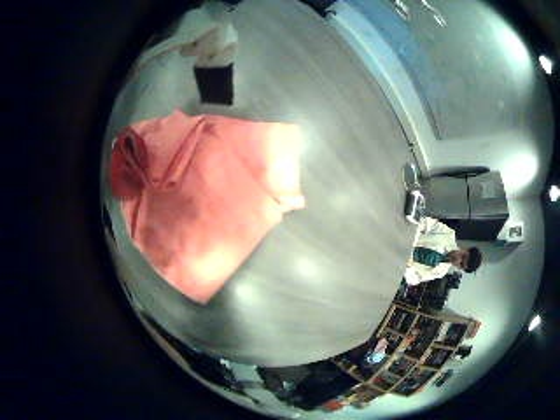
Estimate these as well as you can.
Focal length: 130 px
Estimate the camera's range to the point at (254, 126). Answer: approx. 19.5 centimetres
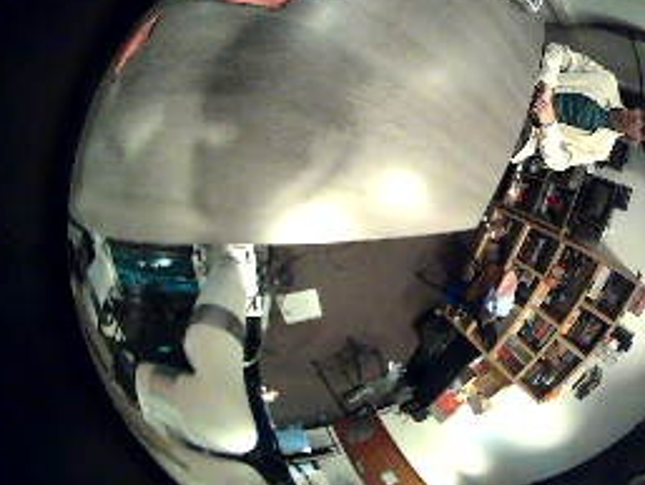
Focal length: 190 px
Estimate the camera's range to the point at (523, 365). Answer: approx. 100.9 centimetres
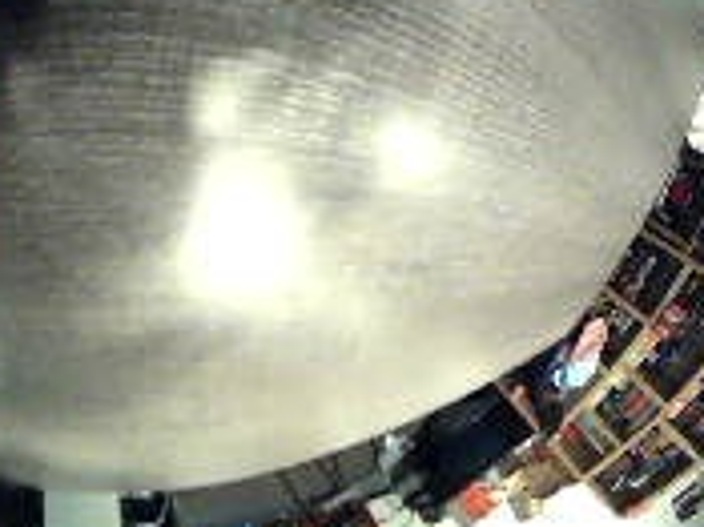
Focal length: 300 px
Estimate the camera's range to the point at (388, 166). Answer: approx. 9.1 centimetres
